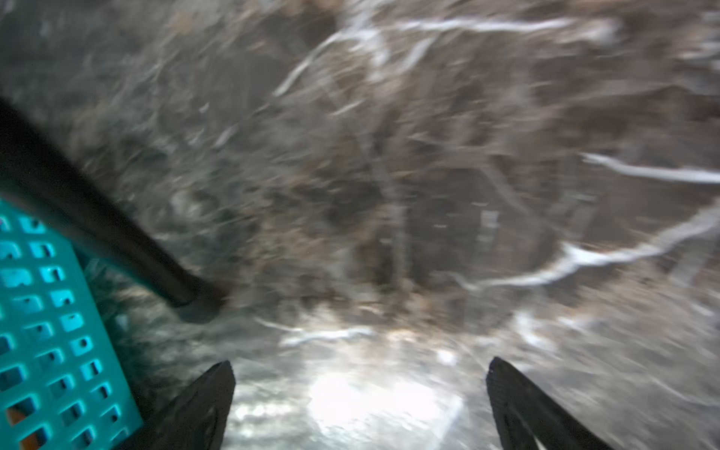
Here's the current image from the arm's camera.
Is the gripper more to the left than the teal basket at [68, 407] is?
nope
